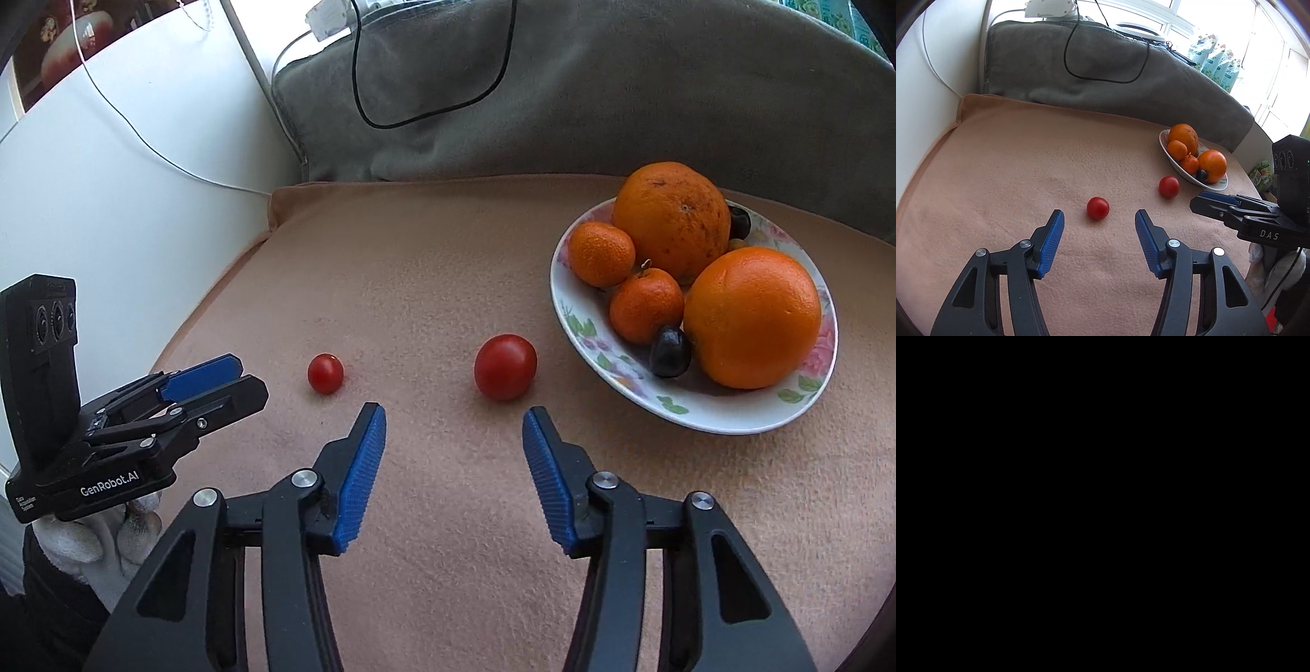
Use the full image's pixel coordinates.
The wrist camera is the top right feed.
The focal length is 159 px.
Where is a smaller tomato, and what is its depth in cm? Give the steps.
Pixel: (1098, 208)
Edges: (1098, 196), (1098, 221)
Span in pixels = 221 − 196 = 25 px
Real span ≈ 2.7 cm
Depth = focal length × real span ÷ span in pixels = 159 × 2.7 ÷ 25 = 17.2 cm
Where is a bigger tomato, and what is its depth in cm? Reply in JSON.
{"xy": [1169, 187], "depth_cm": 21.0}
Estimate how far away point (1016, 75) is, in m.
0.255
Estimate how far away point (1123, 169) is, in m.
0.238
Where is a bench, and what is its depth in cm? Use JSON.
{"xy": [999, 168], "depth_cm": 17.9}
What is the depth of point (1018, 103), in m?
0.278
